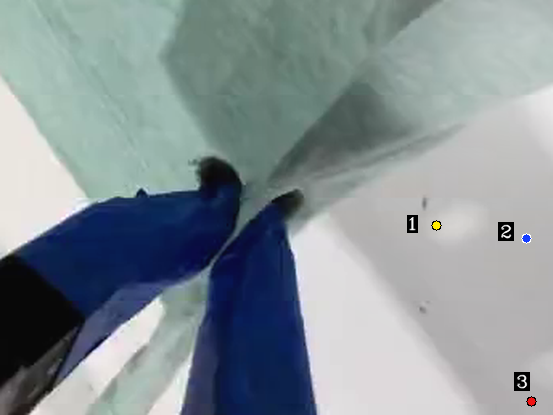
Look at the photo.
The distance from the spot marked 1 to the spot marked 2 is 18 millimetres.
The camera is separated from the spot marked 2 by 154 millimetres.
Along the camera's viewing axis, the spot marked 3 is 170 millimetres out.
